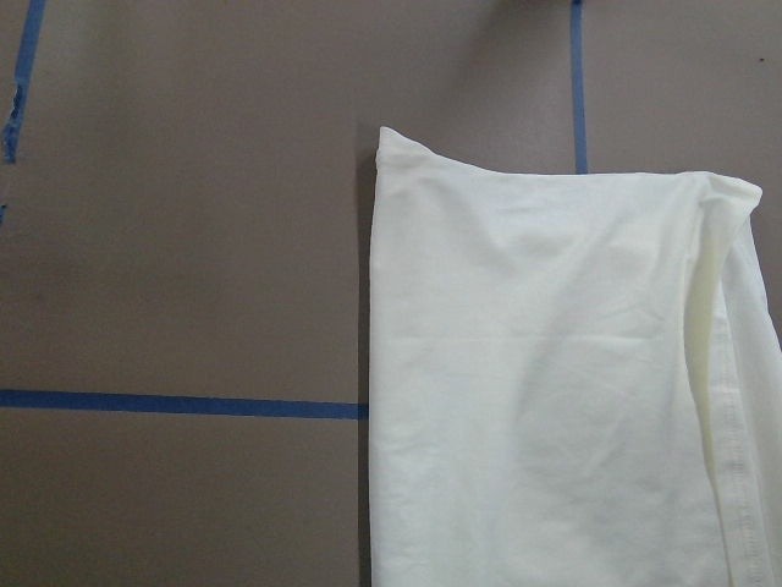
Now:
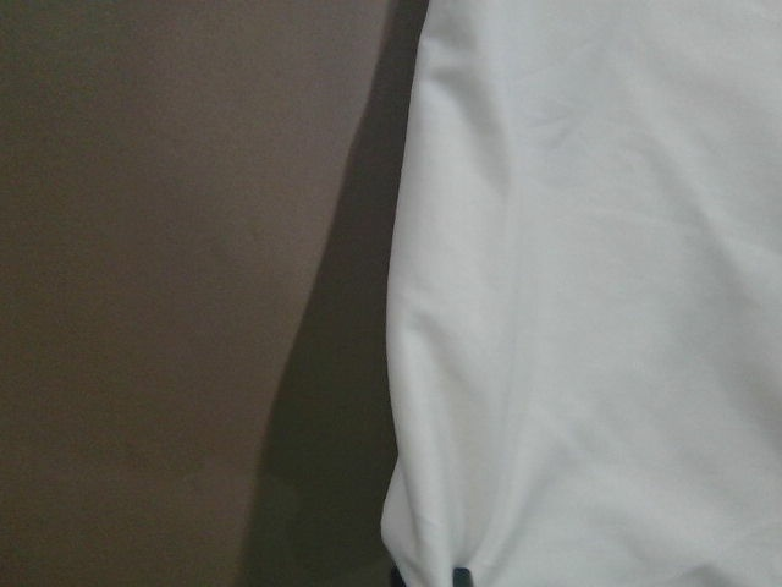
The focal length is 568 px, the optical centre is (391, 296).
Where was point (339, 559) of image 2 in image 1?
out of view
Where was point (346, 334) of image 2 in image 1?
out of view
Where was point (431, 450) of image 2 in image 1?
out of view
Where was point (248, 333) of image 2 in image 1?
out of view
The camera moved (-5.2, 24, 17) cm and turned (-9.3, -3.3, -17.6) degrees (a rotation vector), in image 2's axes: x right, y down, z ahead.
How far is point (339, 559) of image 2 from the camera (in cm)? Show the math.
Match in image 1: out of view, so can't triangulate
Depth ≈ 19.3 cm
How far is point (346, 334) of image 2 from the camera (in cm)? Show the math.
Match in image 1: out of view, so can't triangulate
Depth ≈ 19.3 cm
